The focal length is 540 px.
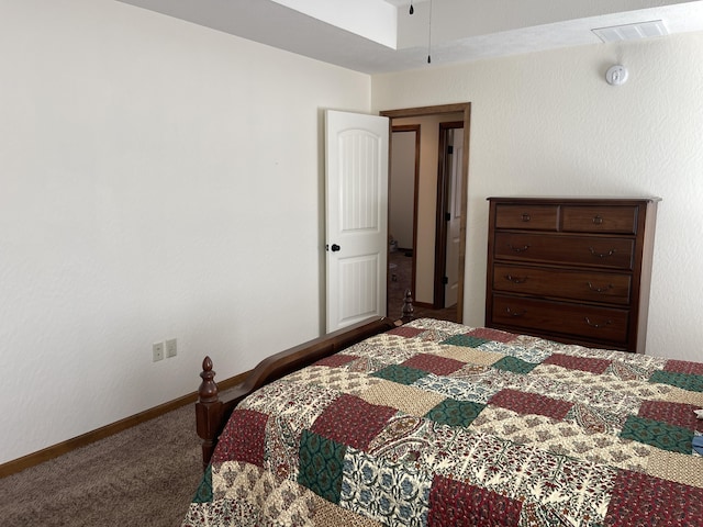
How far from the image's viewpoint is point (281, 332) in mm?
4207

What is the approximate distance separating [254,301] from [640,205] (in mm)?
2588

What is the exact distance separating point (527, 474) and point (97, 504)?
77.6 inches

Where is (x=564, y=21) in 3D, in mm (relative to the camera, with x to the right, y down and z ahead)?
(1272, -1450, 3260)

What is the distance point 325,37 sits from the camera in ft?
11.8

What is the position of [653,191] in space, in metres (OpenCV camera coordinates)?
(2.02, -0.48, 3.65)

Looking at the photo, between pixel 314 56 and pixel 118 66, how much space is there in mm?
1622

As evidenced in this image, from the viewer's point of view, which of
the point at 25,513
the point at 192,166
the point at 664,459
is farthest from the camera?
the point at 192,166

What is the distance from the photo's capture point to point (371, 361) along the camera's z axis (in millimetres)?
2191

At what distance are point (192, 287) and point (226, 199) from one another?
63 centimetres

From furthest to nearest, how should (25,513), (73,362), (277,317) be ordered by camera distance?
(277,317) → (73,362) → (25,513)

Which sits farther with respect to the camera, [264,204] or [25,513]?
[264,204]

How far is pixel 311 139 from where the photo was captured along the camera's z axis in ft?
14.1

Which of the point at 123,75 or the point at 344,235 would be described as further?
the point at 344,235

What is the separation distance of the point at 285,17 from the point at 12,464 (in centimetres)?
277

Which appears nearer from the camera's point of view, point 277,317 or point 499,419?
point 499,419

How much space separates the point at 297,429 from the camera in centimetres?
170

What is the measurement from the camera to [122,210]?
3.02 m

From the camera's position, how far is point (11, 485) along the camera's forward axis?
2564 millimetres

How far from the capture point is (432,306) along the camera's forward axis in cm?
594

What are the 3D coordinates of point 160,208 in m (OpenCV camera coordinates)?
(-1.13, -0.33, 3.23)

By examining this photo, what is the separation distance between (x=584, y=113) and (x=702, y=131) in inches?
28.8

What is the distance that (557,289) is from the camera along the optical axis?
3.57 meters
